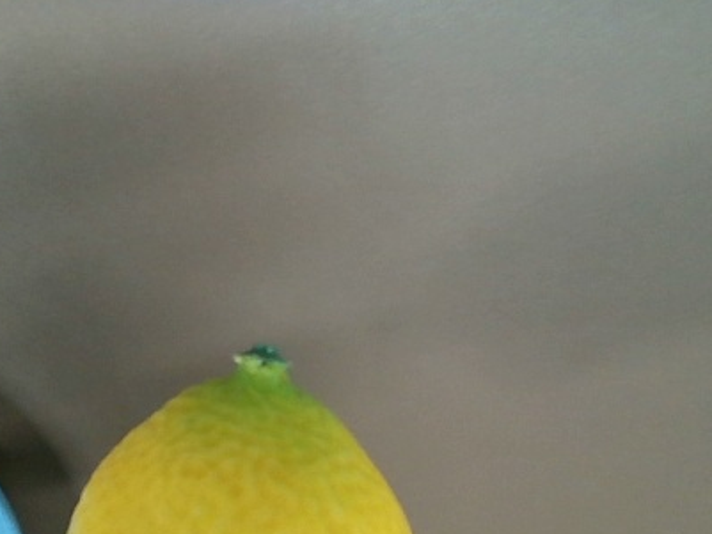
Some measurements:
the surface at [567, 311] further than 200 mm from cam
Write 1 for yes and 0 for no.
1
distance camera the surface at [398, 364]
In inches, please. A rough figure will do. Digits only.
11
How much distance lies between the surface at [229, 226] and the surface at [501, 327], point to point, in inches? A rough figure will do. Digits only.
5
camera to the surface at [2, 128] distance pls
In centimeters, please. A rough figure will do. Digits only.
24
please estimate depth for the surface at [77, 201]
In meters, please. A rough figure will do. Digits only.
0.25
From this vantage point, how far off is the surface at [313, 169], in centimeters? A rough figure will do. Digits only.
26
